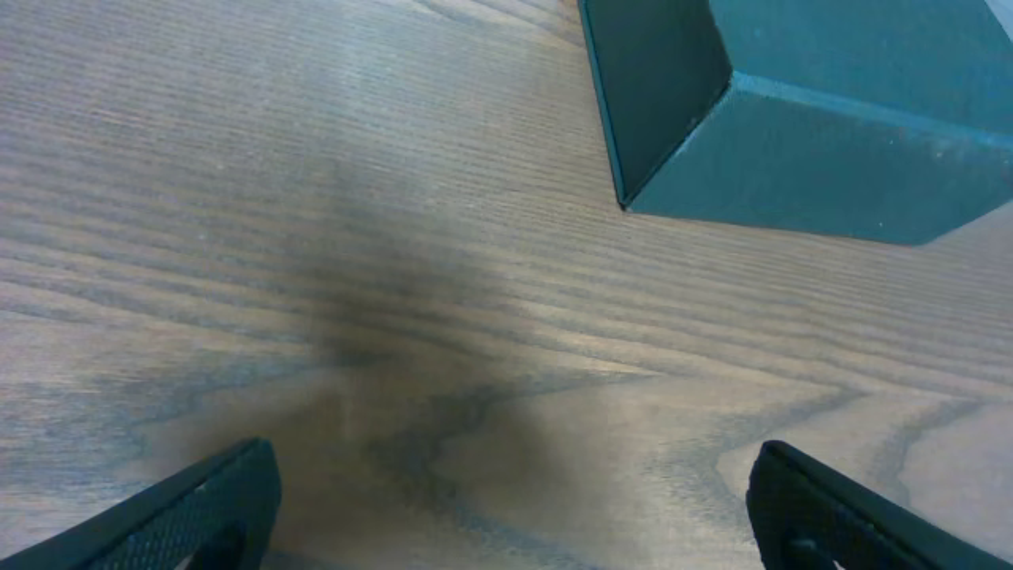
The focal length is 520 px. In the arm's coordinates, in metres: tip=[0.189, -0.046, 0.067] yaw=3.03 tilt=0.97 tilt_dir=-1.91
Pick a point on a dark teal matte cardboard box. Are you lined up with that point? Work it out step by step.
Dark teal matte cardboard box: at (808, 116)
Spot straight below the gripper: (426, 502)
Offset right in the image ≈ 0.121 m
Offset up in the image ≈ 0.134 m
Image right, in the arm's axes = (cos(yaw), sin(yaw)) = (cos(3.03), sin(3.03)) = (-0.994, 0.111)
Image up, in the arm's axes = (-sin(yaw), cos(yaw)) = (-0.111, -0.994)
Move = offset right · image right + offset up · image up = 0.121 · (-0.994, 0.111) + 0.134 · (-0.111, -0.994) = (-0.135, -0.120) m
Target = tip + move = (0.189, -0.046) + (-0.135, -0.120) = (0.054, -0.166) m
Distance to move = √((-0.135)² + (-0.120)²) = 0.181 m
Lined up (within 0.02 m)? 0.181 ≥ 0.02, so no
